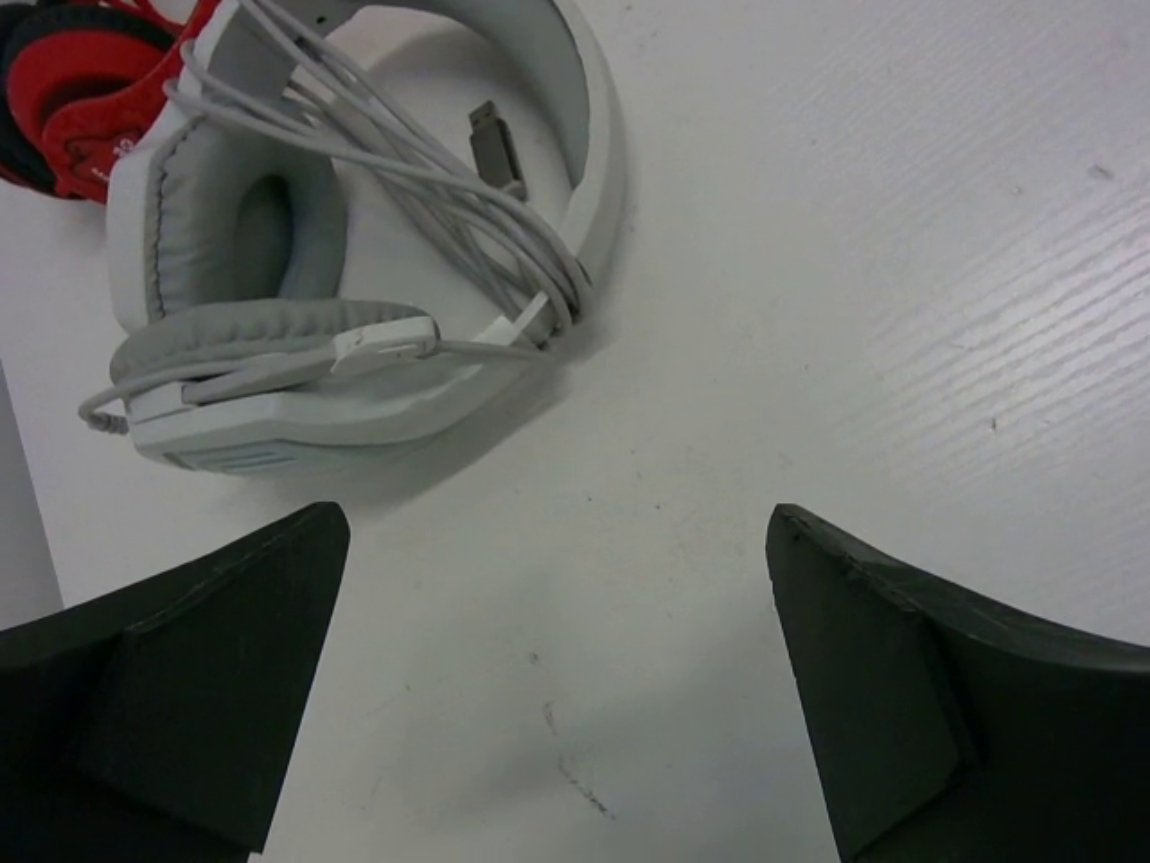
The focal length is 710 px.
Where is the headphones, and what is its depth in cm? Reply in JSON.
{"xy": [245, 373], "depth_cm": 20.8}
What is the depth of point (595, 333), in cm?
26.4
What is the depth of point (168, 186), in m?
0.241
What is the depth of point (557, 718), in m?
0.258
